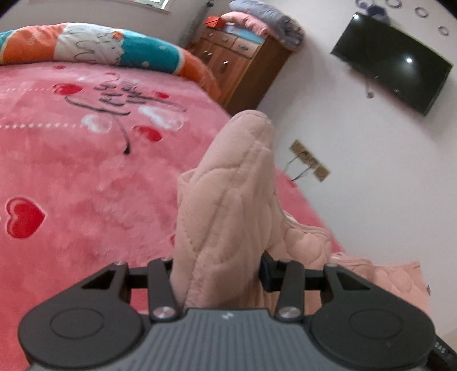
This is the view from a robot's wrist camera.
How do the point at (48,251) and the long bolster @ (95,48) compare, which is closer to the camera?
point at (48,251)
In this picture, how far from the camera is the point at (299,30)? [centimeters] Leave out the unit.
101.1
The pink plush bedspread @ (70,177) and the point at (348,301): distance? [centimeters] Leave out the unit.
28.6
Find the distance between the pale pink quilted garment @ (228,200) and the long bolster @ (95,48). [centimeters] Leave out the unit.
77.9
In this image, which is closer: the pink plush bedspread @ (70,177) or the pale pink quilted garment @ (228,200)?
pale pink quilted garment
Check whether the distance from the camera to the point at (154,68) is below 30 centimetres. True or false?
false
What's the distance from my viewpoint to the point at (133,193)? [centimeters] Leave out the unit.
24.5
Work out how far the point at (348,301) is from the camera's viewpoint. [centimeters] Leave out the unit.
6.0
